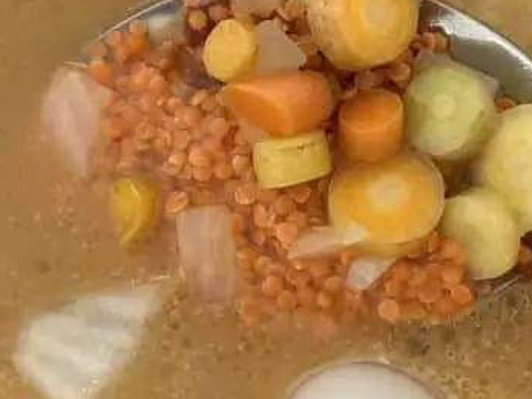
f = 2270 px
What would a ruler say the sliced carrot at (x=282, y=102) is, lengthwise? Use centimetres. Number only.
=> 1.9
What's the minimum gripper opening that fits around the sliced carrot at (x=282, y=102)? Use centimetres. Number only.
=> 1.1
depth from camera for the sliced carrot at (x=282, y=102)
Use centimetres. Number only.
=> 40.4
